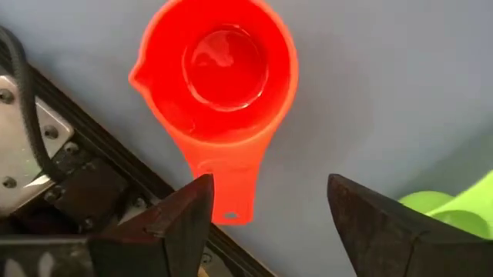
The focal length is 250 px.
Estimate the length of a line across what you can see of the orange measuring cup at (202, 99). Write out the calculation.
Actual size ≈ 7.8 cm
Opposite edges: (129, 75), (277, 125)
Apparent size = sqrt((277 - 129)^2 + (125 - 75)^2) = 156 px
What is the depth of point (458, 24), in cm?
16.0
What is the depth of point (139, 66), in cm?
12.2
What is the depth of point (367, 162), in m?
0.194
